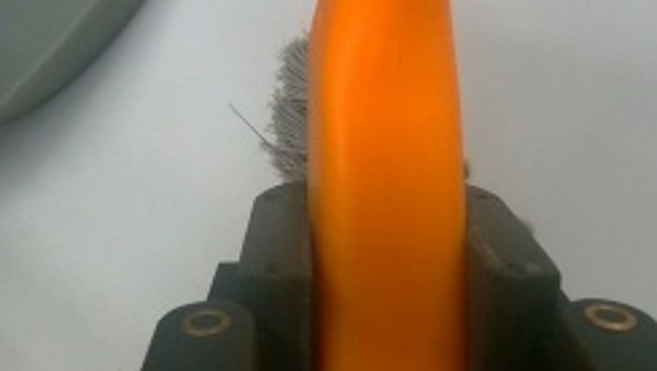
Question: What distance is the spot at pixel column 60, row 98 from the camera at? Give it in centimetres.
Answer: 25.8 centimetres.

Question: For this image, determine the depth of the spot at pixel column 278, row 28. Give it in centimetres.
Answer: 22.3 centimetres.

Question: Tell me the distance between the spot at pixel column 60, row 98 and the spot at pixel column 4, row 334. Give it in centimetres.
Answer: 10.4 centimetres.

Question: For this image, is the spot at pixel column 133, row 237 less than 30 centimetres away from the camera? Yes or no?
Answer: Yes.

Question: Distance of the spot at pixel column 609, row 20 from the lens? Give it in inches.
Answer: 7.1 inches.

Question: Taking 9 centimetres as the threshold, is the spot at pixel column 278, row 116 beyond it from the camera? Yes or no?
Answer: Yes.

